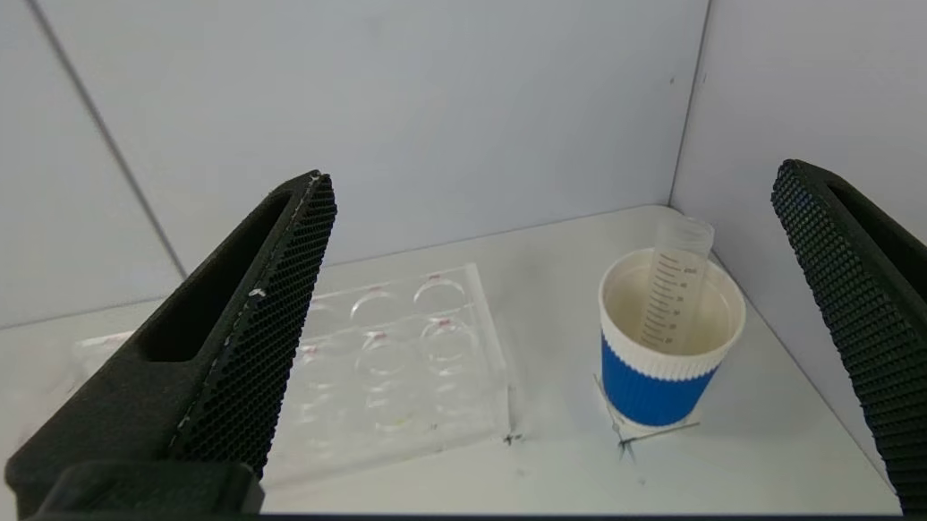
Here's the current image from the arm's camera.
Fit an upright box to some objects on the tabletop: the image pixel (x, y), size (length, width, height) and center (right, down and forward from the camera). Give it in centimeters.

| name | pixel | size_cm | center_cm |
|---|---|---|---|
| blue and white cup | [650, 388] | [7.6, 6.5, 9.1] | [11.3, 5.6, 34.1] |
| clear plastic well plate | [392, 371] | [14.1, 8.6, 6.6] | [-5.0, 6.5, 36.7] |

